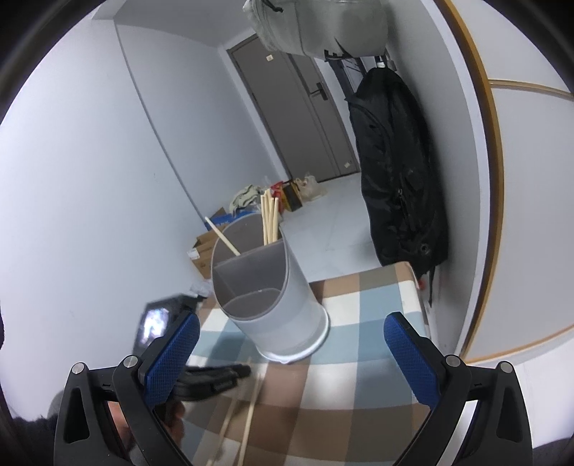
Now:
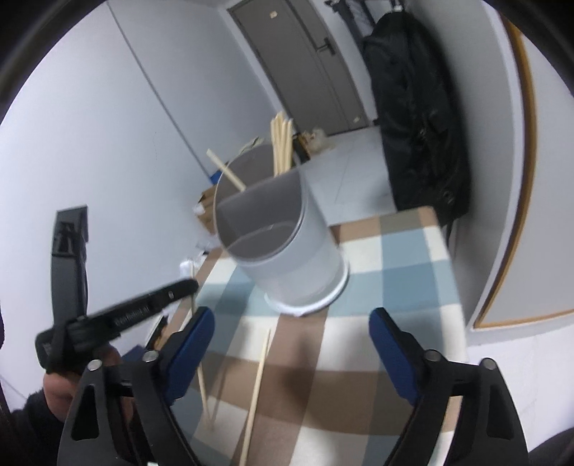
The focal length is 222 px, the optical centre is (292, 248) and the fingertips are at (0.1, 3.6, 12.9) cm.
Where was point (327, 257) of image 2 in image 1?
[309, 313]
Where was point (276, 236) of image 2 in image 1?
[265, 299]
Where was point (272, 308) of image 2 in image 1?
[261, 356]
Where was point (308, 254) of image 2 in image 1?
[292, 313]
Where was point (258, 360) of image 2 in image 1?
[250, 400]
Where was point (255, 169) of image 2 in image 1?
[247, 235]
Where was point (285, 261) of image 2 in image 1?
[273, 319]
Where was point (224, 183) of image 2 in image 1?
[221, 246]
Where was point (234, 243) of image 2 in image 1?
[229, 302]
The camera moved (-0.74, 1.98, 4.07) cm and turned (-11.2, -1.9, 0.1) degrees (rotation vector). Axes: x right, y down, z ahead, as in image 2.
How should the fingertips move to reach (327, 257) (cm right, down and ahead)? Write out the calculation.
Same point in image 1: (309, 313)
Lens distortion: too large to triangulate
Depth by eye ≈ 22.9 cm
Right of the camera = (x - centre x) · depth / focal length = (327 - 292) · 22.9 / 222 = 3.6 cm
Down from the camera = (y - centre y) · depth / focal length = (257 - 248) · 22.9 / 222 = 0.9 cm
Offset = (right, down, depth) - fingertips = (3.6, 0.9, 22.9) - (0.1, 3.6, 12.9) = (3.5, -2.7, 10.0) cm
Between the fingers? no
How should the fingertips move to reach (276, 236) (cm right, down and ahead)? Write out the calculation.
Same point in image 1: (265, 299)
Lens distortion: too large to triangulate
Depth by eye ≈ 21.1 cm
Right of the camera = (x - centre x) · depth / focal length = (276 - 292) · 21.1 / 222 = -1.5 cm
Down from the camera = (y - centre y) · depth / focal length = (236 - 248) · 21.1 / 222 = -1.1 cm
Offset = (right, down, depth) - fingertips = (-1.5, -1.1, 21.1) - (0.1, 3.6, 12.9) = (-1.6, -4.7, 8.2) cm
Between the fingers? no
